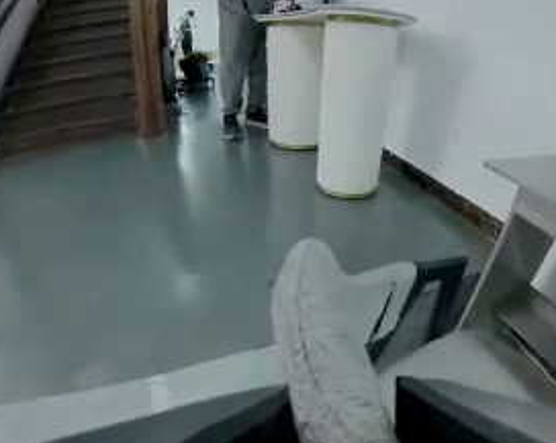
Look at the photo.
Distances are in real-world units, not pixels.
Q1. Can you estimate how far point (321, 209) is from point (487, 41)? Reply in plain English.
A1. The segment joining point (487, 41) and point (321, 209) has a length of 0.90 m.

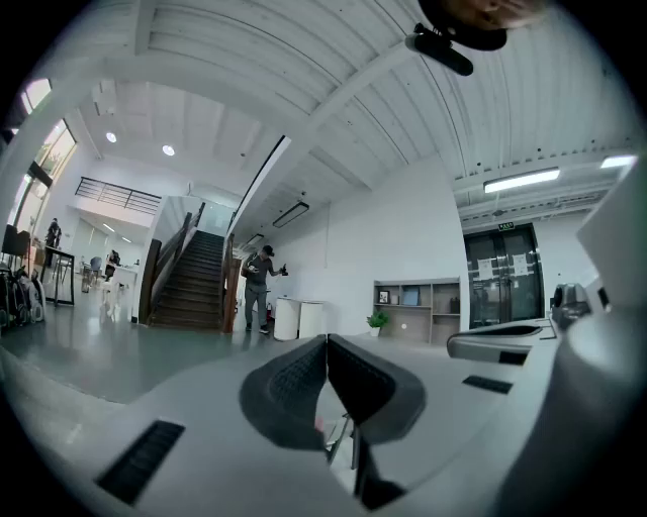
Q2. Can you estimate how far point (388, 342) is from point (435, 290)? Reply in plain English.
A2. The segment joining point (435, 290) and point (388, 342) has a length of 0.65 m.

